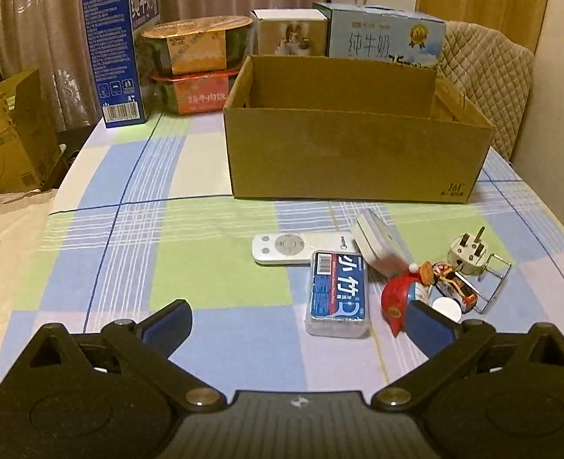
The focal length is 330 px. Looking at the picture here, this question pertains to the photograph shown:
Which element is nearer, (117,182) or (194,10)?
(117,182)

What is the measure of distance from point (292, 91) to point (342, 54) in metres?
0.15

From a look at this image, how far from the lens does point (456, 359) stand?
0.230 ft

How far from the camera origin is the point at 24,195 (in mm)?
853

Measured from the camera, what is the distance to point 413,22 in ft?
1.73

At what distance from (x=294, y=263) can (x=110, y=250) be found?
0.22 metres

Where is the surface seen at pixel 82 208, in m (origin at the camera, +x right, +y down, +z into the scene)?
(-0.290, -0.029, 0.409)

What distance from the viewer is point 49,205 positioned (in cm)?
81.3

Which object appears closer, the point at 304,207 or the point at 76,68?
the point at 304,207

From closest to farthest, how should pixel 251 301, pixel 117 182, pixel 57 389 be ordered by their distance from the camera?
pixel 57 389, pixel 251 301, pixel 117 182

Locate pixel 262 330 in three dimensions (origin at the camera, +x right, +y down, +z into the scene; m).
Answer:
(-0.019, 0.094, 0.293)

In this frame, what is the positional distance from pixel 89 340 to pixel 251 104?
0.52 metres

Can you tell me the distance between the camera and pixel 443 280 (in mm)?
309

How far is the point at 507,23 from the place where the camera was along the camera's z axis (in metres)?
0.65

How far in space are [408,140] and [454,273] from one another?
16.1 cm

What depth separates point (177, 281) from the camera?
331 millimetres

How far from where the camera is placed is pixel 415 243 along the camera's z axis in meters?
0.37

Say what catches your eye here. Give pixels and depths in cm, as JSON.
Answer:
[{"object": "open cardboard box", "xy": [351, 152], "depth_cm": 36.8}, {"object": "white remote", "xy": [293, 248], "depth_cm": 34.8}, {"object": "white three-pin plug", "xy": [467, 250], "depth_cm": 33.4}, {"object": "white carton", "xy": [289, 31], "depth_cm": 51.9}, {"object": "blue-labelled plastic case", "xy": [338, 294], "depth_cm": 28.6}]
